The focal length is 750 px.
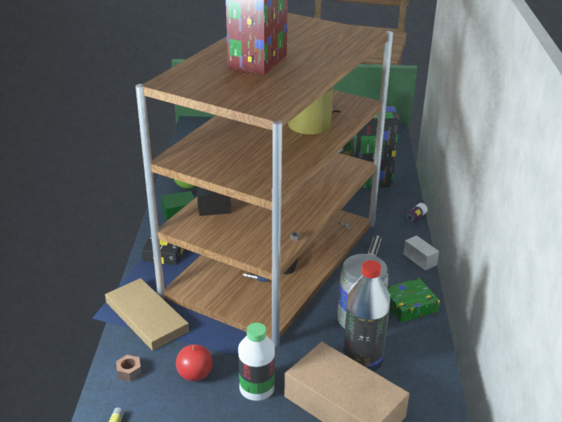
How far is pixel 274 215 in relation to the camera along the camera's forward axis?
45.62 inches

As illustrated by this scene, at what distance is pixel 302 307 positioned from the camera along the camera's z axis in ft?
4.545

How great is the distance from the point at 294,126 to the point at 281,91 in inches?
7.44

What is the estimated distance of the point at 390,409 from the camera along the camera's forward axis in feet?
3.688

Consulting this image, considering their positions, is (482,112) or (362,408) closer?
(362,408)

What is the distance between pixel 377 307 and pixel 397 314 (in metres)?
0.197

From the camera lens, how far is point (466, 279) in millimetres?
1428

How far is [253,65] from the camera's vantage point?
1.212 m

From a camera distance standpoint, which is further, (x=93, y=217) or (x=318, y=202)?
(x=93, y=217)

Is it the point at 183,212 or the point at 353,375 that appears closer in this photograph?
the point at 353,375

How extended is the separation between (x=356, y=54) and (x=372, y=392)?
569 millimetres

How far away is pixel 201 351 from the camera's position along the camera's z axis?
122.6cm

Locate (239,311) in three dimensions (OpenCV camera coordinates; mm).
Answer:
(-76, 184, 1363)

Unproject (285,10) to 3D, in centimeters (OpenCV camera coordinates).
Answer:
(0.8, -33.0, 123.4)

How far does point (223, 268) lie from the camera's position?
1.470 metres

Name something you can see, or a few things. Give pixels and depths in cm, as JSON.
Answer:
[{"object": "bottle", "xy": [256, 363], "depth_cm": 116.4}, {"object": "block", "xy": [421, 252], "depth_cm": 149.1}, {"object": "box", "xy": [412, 299], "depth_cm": 137.7}, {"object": "nut", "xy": [127, 363], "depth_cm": 126.2}]

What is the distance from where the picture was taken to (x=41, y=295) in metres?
2.501

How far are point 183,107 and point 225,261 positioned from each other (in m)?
0.868
